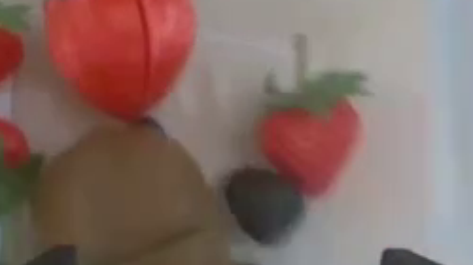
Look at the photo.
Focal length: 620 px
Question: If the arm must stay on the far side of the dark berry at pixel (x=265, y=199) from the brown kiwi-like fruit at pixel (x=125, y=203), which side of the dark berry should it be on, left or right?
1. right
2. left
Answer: 1. right

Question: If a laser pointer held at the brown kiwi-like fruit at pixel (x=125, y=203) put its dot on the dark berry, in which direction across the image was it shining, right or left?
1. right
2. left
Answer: 1. right

